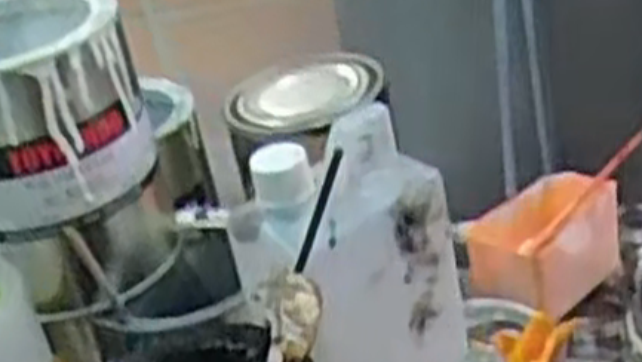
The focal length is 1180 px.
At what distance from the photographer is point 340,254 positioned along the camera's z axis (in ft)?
1.780

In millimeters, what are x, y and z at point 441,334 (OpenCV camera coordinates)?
(61, 78, 603)

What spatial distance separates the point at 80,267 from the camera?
59.8cm

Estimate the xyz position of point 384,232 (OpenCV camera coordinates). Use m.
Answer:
(0.030, 0.024, 0.552)

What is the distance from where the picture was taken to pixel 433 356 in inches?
23.71

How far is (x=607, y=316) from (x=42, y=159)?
401 millimetres

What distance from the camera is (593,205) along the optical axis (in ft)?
2.676

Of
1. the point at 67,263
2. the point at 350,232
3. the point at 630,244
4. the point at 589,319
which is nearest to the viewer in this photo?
the point at 350,232

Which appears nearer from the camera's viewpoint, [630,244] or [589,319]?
[589,319]

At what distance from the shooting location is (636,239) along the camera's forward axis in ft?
2.817

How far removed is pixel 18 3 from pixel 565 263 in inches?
15.80

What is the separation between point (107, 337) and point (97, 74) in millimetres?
132

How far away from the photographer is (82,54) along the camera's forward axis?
0.559m

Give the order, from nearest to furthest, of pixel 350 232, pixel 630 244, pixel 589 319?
1. pixel 350 232
2. pixel 589 319
3. pixel 630 244

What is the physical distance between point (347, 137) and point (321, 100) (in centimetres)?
22.8

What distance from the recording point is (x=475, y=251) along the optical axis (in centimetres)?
78.0

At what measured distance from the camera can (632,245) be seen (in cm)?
84.6

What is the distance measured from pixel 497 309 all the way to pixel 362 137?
240mm

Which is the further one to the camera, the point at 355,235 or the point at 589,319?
the point at 589,319

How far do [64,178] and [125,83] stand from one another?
54 millimetres

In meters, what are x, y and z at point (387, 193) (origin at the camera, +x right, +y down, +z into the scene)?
(0.031, 0.006, 0.556)

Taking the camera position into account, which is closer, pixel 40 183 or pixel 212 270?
pixel 40 183

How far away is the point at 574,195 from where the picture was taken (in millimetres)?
821
